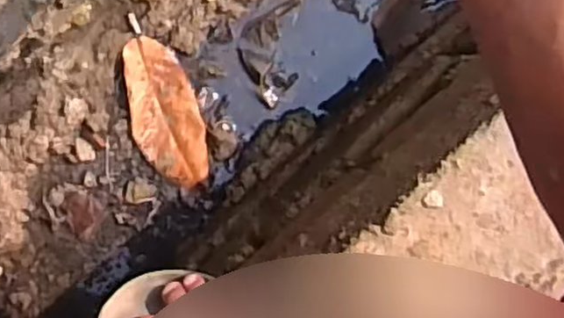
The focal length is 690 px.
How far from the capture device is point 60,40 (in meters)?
0.873

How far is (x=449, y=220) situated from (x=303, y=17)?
435 millimetres

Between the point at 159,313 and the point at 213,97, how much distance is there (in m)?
0.435

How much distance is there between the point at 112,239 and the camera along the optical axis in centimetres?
88.8

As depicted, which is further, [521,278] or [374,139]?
[374,139]

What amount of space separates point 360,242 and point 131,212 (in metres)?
0.407

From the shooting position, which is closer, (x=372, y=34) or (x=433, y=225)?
(x=433, y=225)

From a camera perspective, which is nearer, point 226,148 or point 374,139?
point 374,139

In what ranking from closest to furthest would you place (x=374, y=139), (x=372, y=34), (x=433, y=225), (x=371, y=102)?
(x=433, y=225) → (x=374, y=139) → (x=371, y=102) → (x=372, y=34)

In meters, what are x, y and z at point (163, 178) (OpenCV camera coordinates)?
(-0.157, 0.026, 0.905)

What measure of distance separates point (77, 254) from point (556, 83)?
67.9 centimetres

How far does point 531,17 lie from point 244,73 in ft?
2.017

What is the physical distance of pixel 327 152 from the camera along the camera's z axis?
82.3cm

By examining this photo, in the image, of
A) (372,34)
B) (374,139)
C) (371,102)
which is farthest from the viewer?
(372,34)

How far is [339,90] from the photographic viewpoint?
0.962m

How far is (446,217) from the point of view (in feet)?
1.967

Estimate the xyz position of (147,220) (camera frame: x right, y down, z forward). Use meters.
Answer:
(-0.176, 0.080, 0.898)

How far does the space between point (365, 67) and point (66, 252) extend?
46.8cm

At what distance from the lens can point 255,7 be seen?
36.56 inches

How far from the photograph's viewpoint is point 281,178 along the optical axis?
85.2 centimetres

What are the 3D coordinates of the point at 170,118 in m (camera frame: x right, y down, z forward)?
(-0.149, -0.054, 0.913)

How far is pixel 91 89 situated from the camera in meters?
0.883

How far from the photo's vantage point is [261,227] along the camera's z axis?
747mm
